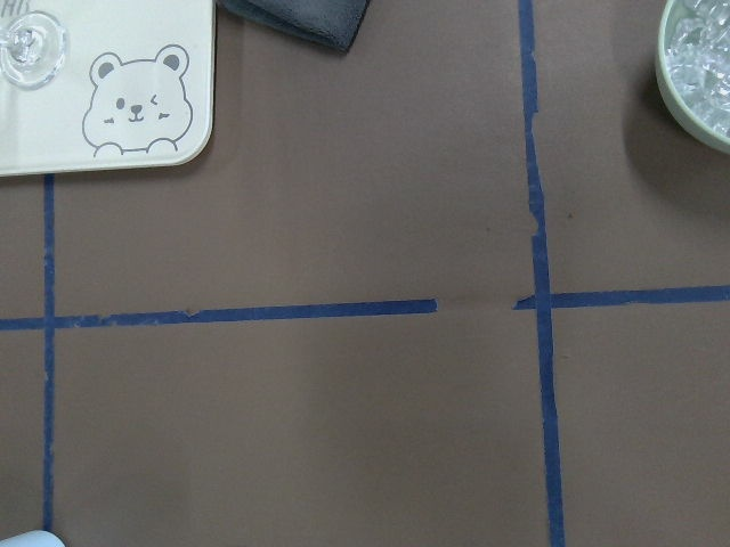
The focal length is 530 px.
closest to lens, the spot at pixel <7, 411> or the spot at pixel <674, 37> = The spot at pixel <674, 37>
Euclidean the spot at pixel <40, 438>–the spot at pixel <70, 78> = 0.308 meters
sensor-to-spot at pixel <70, 78> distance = 0.455 meters
the spot at pixel <40, 438> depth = 0.438 meters
the spot at pixel <165, 30> → the spot at pixel <674, 37> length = 0.379 meters
the spot at pixel <282, 516> ↔ the spot at pixel <472, 378> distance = 0.175 meters
the spot at pixel <282, 516> z distance from camera = 0.390 meters
